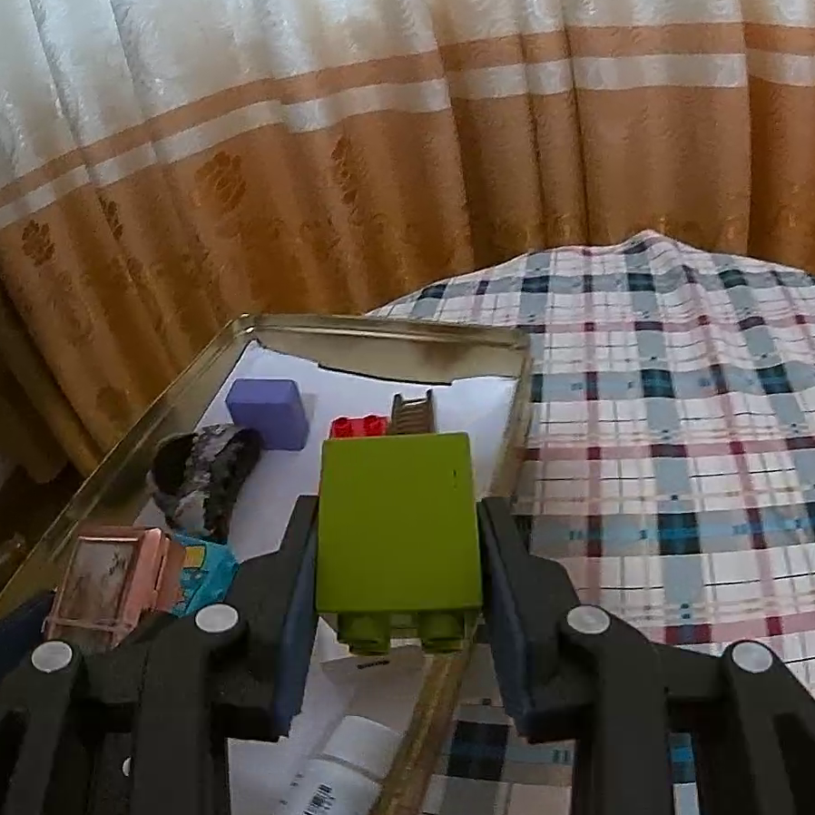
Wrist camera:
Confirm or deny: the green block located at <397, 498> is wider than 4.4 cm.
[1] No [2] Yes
[1] No
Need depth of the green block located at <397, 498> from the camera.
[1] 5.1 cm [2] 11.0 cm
[2] 11.0 cm
